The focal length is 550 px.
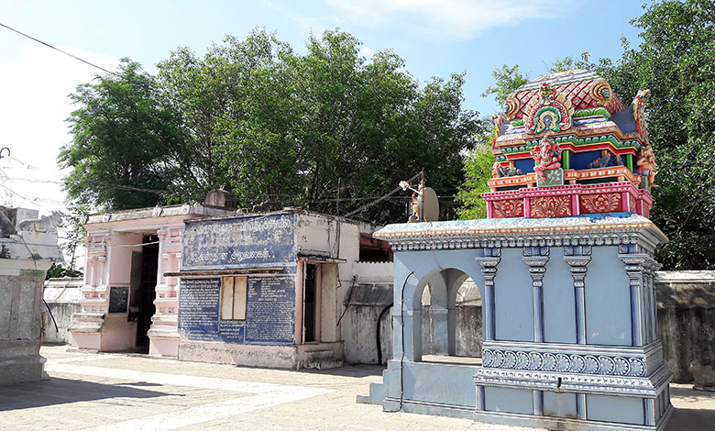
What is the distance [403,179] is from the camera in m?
27.5

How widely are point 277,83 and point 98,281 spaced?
12.0 metres

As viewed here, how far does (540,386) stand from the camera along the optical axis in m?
7.59

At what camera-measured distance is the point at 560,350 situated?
25.1ft

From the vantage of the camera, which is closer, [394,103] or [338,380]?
[338,380]

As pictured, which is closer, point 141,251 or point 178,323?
point 178,323

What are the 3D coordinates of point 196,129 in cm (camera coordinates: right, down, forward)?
(-862, -459, 2950)

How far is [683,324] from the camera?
39.5ft

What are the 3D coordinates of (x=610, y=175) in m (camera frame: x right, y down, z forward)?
(3.69, -0.58, 8.01)

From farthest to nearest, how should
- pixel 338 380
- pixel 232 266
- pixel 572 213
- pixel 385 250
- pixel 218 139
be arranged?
pixel 218 139 > pixel 385 250 > pixel 232 266 > pixel 338 380 > pixel 572 213

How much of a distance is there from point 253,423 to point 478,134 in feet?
75.2

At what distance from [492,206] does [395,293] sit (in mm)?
2146

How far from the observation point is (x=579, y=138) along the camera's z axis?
27.2ft

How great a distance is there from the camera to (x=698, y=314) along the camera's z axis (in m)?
11.9

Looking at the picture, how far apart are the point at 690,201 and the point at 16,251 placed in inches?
761

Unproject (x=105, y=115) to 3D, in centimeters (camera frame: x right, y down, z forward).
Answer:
(-1218, -486, 2666)

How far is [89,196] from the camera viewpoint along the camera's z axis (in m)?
27.6

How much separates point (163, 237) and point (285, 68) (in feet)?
40.6

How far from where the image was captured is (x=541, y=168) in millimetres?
8281

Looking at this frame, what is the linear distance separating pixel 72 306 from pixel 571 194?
65.1 ft

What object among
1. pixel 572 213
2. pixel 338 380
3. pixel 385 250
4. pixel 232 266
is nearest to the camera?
pixel 572 213

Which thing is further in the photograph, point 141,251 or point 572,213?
point 141,251

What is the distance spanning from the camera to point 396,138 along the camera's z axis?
2623 centimetres
